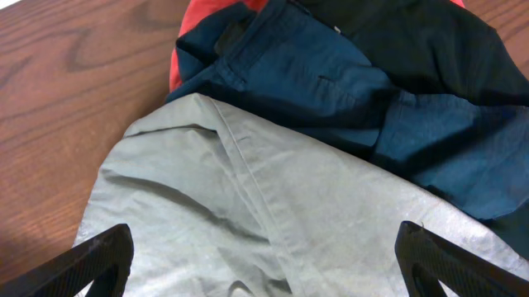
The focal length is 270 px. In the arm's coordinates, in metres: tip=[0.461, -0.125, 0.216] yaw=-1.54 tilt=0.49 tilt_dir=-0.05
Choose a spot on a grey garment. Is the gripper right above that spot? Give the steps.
Grey garment: pixel (263, 215)
Going straight down, the gripper lands at: (255, 199)
Gap right in the image ≈ 0.007 m
Gap up in the image ≈ -0.013 m
Image right, in the arm's axes = (cos(yaw), sin(yaw)) = (cos(-1.54), sin(-1.54)) = (0.031, -1.000)
Image up, in the arm's axes = (-sin(yaw), cos(yaw)) = (1.000, 0.031)
Move = gap right * image right + gap up * image up = 0.007 * (0.031, -1.000) + (-0.013) * (1.000, 0.031) = (-0.013, -0.007) m
Goal = tip + move = (0.461, -0.125) + (-0.013, -0.007) = (0.448, -0.132) m
Length of the move = sqrt((-0.013)^2 + (-0.007)^2) = 0.015 m
Lined up (within 0.02 m)? 0.015 < 0.02, so yes
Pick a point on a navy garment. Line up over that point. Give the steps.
Navy garment: pixel (293, 73)
Going straight down, the gripper lands at: (255, 199)
Gap right in the image ≈ 0.039 m
Gap up in the image ≈ 0.123 m
Image right, in the arm's axes = (cos(yaw), sin(yaw)) = (cos(-1.54), sin(-1.54)) = (0.031, -1.000)
Image up, in the arm's axes = (-sin(yaw), cos(yaw)) = (1.000, 0.031)
Move = gap right * image right + gap up * image up = 0.039 * (0.031, -1.000) + 0.123 * (1.000, 0.031) = (0.124, -0.035) m
Goal = tip + move = (0.461, -0.125) + (0.124, -0.035) = (0.585, -0.160) m
Length of the move = sqrt(0.124^2 + (-0.035)^2) = 0.129 m
Lined up before the move (within 0.02 m)? 0.129 >= 0.02, so no
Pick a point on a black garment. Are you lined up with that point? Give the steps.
Black garment: pixel (440, 53)
Going straight down, the gripper lands at: (255, 199)
Gap right in the image ≈ 0.221 m
Gap up in the image ≈ 0.163 m
Image right, in the arm's axes = (cos(yaw), sin(yaw)) = (cos(-1.54), sin(-1.54)) = (0.031, -1.000)
Image up, in the arm's axes = (-sin(yaw), cos(yaw)) = (1.000, 0.031)
Move = gap right * image right + gap up * image up = 0.221 * (0.031, -1.000) + 0.163 * (1.000, 0.031) = (0.170, -0.216) m
Goal = tip + move = (0.461, -0.125) + (0.170, -0.216) = (0.631, -0.341) m
Length of the move = sqrt(0.170^2 + (-0.216)^2) = 0.275 m
Lined up (within 0.02 m)? 0.275 >= 0.02, so no
